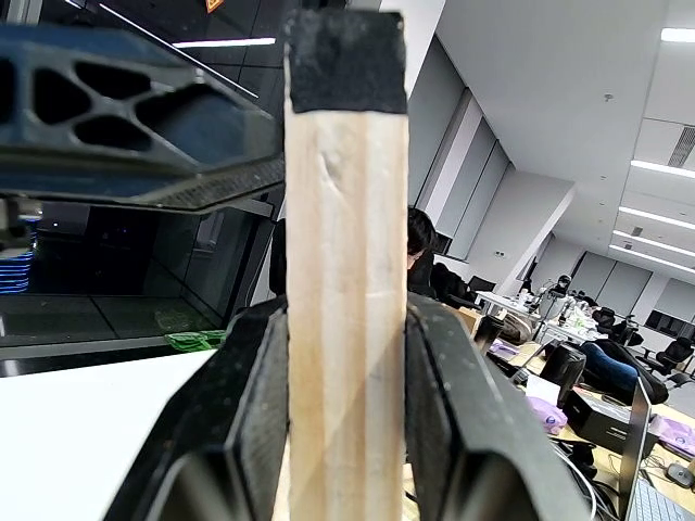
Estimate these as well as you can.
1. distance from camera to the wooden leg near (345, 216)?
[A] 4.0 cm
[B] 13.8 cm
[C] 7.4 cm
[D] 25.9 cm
C
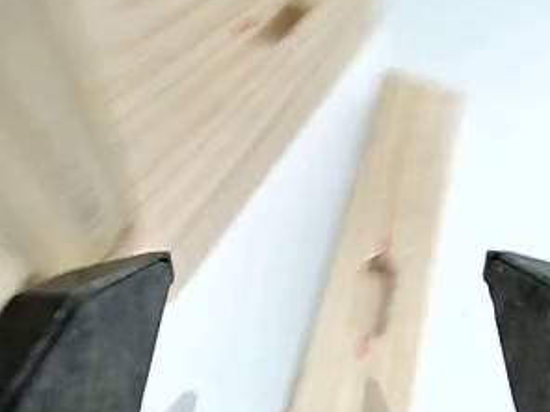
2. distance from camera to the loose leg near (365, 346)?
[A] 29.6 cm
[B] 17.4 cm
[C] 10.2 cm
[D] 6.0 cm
B
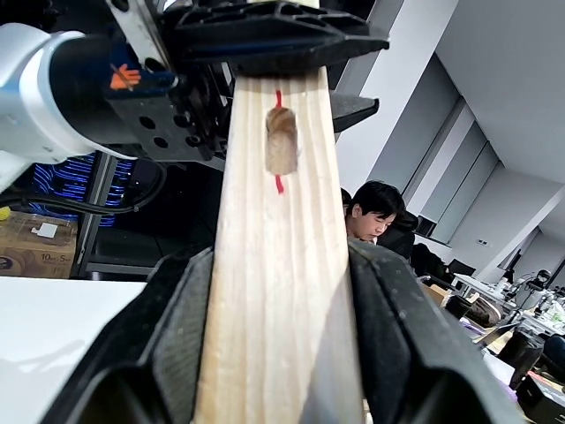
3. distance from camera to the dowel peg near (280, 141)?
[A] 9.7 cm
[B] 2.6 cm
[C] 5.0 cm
A
